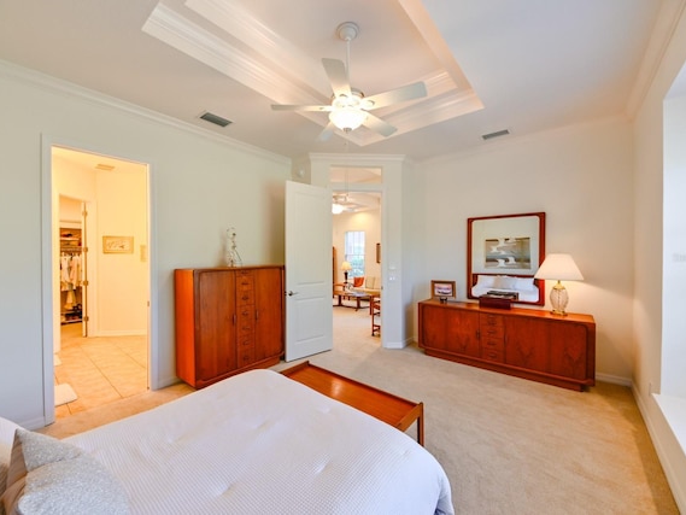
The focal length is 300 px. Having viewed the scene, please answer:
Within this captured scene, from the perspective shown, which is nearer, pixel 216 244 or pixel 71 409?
pixel 71 409

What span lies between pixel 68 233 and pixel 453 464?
25.1 feet

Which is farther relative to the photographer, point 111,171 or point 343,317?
point 343,317

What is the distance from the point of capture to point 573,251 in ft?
11.4

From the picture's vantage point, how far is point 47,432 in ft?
7.31

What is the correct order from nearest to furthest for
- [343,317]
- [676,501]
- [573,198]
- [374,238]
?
[676,501], [573,198], [343,317], [374,238]

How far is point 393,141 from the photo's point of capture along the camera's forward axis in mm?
3728

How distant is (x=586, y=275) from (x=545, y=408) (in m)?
1.60

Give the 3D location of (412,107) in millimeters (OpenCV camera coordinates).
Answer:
(739, -1598, 3250)

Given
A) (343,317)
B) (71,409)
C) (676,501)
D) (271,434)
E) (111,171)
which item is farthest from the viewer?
(343,317)

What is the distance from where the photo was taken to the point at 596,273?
3332 millimetres

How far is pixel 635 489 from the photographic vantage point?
1795 millimetres

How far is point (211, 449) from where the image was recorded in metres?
1.21

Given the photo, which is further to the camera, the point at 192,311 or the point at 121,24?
the point at 192,311

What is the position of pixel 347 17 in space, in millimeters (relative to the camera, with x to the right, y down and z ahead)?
(28, -1644, 2067)

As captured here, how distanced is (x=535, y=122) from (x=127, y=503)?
4238mm

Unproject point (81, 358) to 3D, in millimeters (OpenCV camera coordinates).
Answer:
(-3399, 1313, 3782)

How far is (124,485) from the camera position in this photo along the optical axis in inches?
39.9

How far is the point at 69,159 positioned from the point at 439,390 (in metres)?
6.06

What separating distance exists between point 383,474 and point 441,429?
1488 millimetres

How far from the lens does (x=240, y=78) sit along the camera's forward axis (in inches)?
93.9

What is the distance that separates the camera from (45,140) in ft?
7.57

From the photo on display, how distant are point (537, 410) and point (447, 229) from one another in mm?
2436
